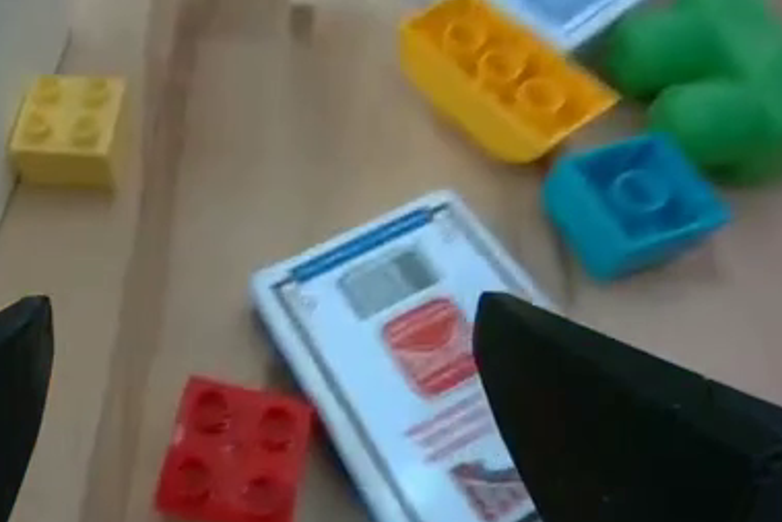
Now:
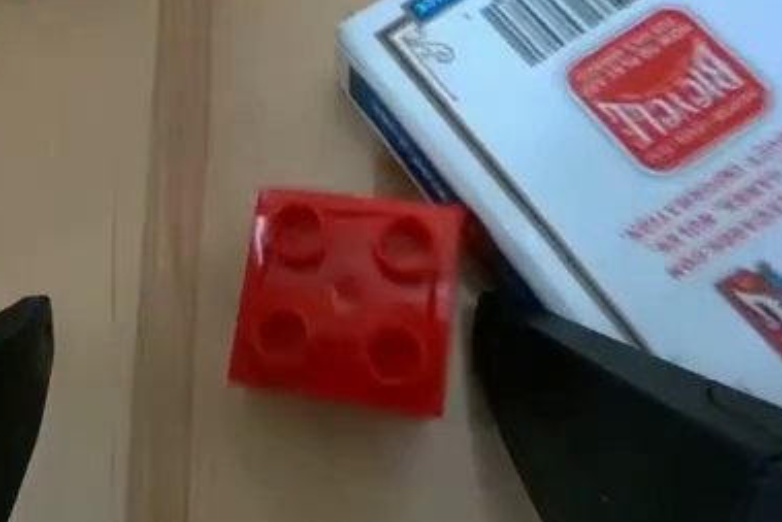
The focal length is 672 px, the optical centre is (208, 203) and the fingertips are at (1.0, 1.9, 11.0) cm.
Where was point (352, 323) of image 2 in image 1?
[238, 472]
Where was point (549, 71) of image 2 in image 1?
[371, 325]
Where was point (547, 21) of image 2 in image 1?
[373, 294]
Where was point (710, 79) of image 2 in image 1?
[459, 344]
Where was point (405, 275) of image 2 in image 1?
[274, 445]
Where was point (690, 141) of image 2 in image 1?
[444, 380]
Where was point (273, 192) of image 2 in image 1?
[197, 380]
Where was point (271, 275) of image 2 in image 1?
[189, 435]
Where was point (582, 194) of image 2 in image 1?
[381, 405]
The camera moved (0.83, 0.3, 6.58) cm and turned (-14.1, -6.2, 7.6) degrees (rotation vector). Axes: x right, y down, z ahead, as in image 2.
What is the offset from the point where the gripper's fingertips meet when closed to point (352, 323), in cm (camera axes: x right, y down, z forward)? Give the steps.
In image 1: (238, 472)
Lens distortion: small
With the camera's turn undone = (238, 472) rotated by (14.1, 6.2, -7.6) degrees = (331, 286)
Shift in y = 286 - 323 = -37 px
Pixels from centre = 286 - 203 = 83 px
Depth = (focal length * move down - pixels from centre * move ahead) / shift = (672 * 0.3 - 83 * 6.58) / (-37) = (201.6 - 546.14) / (-37) = -344.54 / (-37) = 9.3 cm
Right of the camera = (x - centre x) * depth / focal length = (352 - 208) * 9.3 / 672 = 2.0 cm
Down from the camera = (y - centre y) * depth / focal length = (323 - 203) * 9.3 / 672 = 1.7 cm
From the fingertips = (right, down, depth) - fingertips = (2.0, 1.7, 9.3) - (1.0, 1.9, 11.0) = (1.0, -0.2, -1.7) cm
Between the fingers? yes
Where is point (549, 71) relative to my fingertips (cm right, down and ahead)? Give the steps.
In image 1: (371, 325)
Lens distortion: small
With the camera's turn undone = (371, 325) rotated by (14.1, 6.2, -7.6) degrees = (453, 132)
Shift in x = 453 - 549 = -96 px
Pixels from centre = 453 - 208 = 245 px
Depth = (focal length * move right - pixels from centre * move ahead) / shift = (672 * 0.83 - 245 * 6.58) / (-96) = (557.76 - 1612.1) / (-96) = -1054.34 / (-96) = 11.0 cm
Right of the camera = (x - centre x) * depth / focal length = (549 - 208) * 11.0 / 672 = 5.6 cm
Down from the camera = (y - centre y) * depth / focal length = (71 - 203) * 11.0 / 672 = -2.2 cm
From the fingertips = (right, down, depth) - fingertips = (5.6, -2.2, 11.0) - (1.0, 1.9, 11.0) = (4.6, -4.1, 0.0) cm
Between the fingers? no
